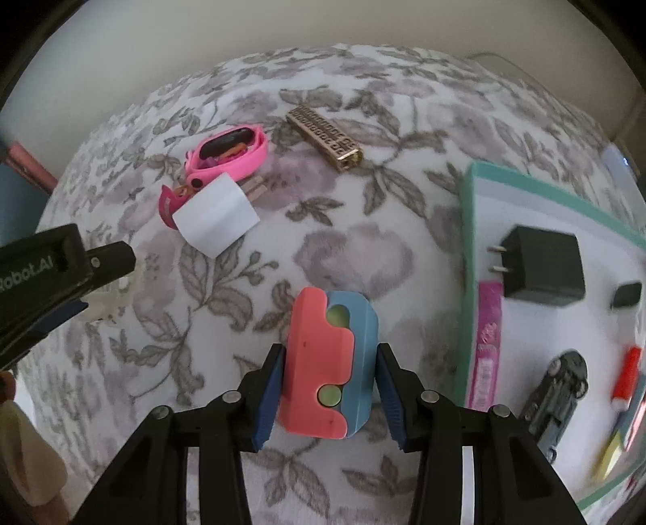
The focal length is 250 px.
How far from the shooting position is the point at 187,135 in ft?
0.688

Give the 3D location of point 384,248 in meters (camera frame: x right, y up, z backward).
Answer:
(0.033, 0.021, -0.142)

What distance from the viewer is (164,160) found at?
0.640ft

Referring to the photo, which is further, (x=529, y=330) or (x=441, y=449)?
(x=529, y=330)

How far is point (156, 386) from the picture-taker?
0.137 m

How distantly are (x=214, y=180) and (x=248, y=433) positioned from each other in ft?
0.421

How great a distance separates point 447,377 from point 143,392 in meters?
0.208

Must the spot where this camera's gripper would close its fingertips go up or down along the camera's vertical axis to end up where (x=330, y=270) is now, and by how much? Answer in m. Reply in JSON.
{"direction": "up", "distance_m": 0.045}

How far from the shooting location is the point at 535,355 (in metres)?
0.107

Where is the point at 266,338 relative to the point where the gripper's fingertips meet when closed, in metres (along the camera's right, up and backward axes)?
(-0.036, 0.006, -0.008)

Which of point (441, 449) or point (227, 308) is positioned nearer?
point (441, 449)

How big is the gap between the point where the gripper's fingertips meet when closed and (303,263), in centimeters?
5.4

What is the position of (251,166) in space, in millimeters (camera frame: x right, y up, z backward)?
(-50, 77, -144)

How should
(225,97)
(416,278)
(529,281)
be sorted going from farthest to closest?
(225,97) → (416,278) → (529,281)

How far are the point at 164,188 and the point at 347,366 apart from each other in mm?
161

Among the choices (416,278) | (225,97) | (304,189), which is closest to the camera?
(416,278)

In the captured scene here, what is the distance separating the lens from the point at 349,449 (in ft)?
0.372

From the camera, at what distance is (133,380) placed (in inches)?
5.52

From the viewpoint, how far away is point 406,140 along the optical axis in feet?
0.532

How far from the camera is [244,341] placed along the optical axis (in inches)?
5.44

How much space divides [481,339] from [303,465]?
0.118m

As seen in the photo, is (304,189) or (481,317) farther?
(304,189)

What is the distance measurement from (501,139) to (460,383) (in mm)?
206

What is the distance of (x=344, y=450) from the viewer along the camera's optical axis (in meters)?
0.114

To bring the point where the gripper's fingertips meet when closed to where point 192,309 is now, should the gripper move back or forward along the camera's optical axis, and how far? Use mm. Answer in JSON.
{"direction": "forward", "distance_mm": 19}

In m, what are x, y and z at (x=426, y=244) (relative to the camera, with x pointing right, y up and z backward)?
(0.059, 0.024, -0.139)

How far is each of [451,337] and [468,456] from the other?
0.073 m
